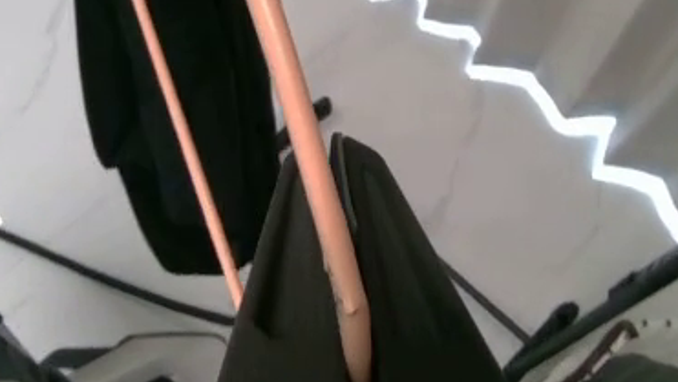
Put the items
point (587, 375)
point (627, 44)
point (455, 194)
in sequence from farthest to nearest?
point (455, 194)
point (627, 44)
point (587, 375)

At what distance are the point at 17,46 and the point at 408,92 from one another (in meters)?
1.05

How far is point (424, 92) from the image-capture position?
5.088ft

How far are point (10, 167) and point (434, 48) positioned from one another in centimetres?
112.2

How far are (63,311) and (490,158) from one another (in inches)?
41.13

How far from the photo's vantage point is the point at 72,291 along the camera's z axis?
124.1 centimetres

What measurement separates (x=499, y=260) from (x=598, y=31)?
0.52 meters

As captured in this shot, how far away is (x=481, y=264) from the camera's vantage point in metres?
1.37

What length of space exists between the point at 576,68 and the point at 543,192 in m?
0.29

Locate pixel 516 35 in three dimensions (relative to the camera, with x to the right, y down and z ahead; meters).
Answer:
(0.406, -0.362, 1.409)

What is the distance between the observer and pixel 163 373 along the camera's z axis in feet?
3.12

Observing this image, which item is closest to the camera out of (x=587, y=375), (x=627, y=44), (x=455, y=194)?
(x=587, y=375)

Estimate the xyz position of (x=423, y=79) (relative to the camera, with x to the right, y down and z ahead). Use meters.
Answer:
(0.214, -0.292, 1.566)

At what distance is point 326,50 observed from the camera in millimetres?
1600

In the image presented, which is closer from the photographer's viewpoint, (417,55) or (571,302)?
(571,302)

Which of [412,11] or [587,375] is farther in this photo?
[412,11]

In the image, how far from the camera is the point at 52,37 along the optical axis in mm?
1526

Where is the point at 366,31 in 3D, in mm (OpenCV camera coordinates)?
(71, -436, 1624)

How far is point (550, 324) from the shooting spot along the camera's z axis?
129.3 cm

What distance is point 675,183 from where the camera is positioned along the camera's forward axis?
52.46 inches

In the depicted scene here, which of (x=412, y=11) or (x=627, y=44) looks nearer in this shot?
(x=627, y=44)

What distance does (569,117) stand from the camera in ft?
4.71

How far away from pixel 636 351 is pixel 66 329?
3.464 ft
